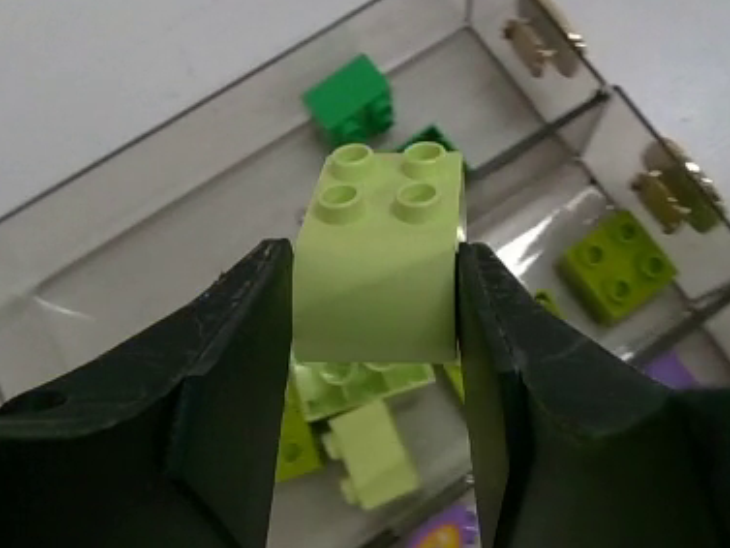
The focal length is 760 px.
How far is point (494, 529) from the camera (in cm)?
8.8
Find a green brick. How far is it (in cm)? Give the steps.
Pixel: (349, 99)
Endpoints: (320, 129), (388, 82)
Size in pixels = √((388 − 320)² + (129 − 82)²) = 83 px
True size ≈ 3.2 cm
Distance from the camera = focal length × true size / size in pixels = 760 × 3.2 / 83 = 29.3 cm
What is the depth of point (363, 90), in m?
0.295
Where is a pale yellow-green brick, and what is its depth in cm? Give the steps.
Pixel: (380, 252)
Endpoints: (295, 253), (456, 253)
Size in pixels = 456 − 295 = 161 px
True size ≈ 3.1 cm
Distance from the camera = focal length × true size / size in pixels = 760 × 3.1 / 161 = 14.6 cm
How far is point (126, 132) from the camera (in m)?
0.328
